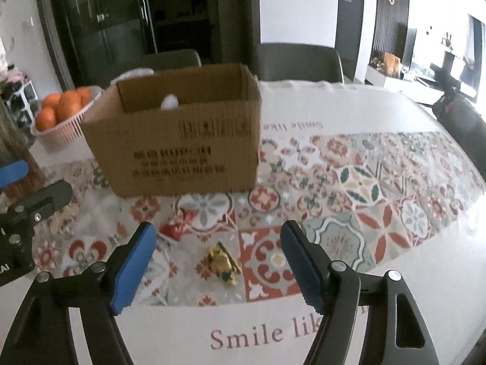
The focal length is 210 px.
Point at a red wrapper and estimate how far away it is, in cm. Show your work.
Location: (173, 229)
Edge pixels: (166, 239), (187, 209)
Size in pixels = sqrt((187 - 166)^2 + (239 - 209)^2) = 37 px
Real size: about 5.0 cm
Depth = focal length * real size / size in pixels = 210 * 5.0 / 37 = 28.4 cm
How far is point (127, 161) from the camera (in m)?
0.271
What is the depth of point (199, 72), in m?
0.328
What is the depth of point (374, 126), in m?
0.432
